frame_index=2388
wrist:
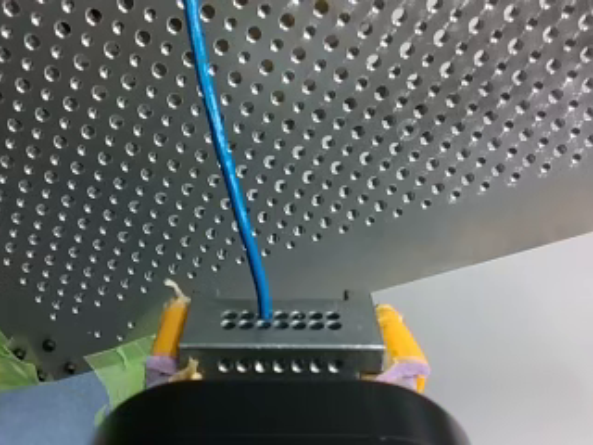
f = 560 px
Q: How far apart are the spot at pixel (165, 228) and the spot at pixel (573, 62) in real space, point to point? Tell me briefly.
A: About 27.6 cm apart.
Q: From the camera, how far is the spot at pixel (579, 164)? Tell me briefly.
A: 36.9 cm from the camera.
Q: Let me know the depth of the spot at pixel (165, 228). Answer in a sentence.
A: The camera is 39.3 cm from the spot at pixel (165, 228).
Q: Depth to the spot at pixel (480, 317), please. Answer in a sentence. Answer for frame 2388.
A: The camera is 45.9 cm from the spot at pixel (480, 317).
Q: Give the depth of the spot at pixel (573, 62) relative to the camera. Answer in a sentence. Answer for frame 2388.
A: The spot at pixel (573, 62) sits about 32.8 cm away.
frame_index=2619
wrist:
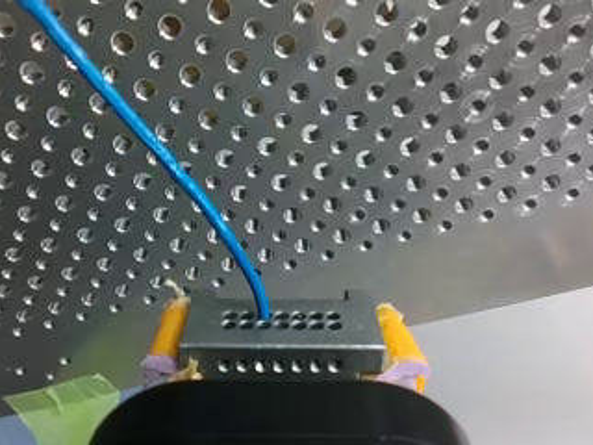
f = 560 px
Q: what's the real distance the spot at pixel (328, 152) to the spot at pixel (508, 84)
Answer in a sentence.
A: The distance is about 7.9 cm.
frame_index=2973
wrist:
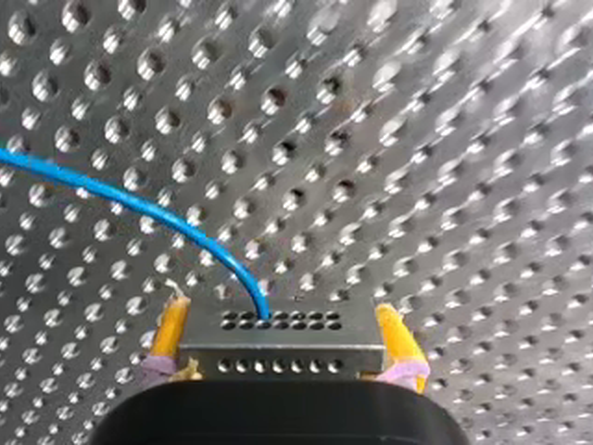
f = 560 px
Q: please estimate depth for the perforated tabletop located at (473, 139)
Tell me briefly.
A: About 19.7 cm from the camera.
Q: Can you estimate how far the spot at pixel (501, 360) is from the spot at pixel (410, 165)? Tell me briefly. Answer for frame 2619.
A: Best guess: 15.8 cm.
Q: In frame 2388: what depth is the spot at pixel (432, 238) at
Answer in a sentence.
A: The depth is 41.0 cm.
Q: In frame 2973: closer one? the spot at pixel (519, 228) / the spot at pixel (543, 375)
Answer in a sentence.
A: The spot at pixel (519, 228) is nearer.
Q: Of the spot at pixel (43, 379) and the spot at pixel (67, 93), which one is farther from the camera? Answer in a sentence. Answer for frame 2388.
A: The spot at pixel (43, 379) is further.
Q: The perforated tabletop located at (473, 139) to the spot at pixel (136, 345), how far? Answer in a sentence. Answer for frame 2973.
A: They're about 16.5 cm apart.
